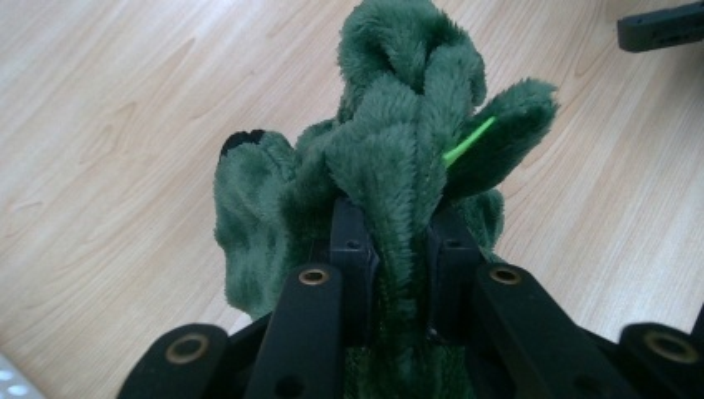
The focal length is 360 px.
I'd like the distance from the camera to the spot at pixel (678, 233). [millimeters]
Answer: 236 mm
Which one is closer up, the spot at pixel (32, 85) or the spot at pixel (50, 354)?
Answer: the spot at pixel (50, 354)
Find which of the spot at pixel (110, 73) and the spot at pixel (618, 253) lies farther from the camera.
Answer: the spot at pixel (110, 73)
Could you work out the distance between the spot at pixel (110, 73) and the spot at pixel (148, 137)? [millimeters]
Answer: 71 mm
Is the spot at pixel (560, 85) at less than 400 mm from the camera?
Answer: yes
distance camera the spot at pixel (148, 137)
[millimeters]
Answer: 272 mm
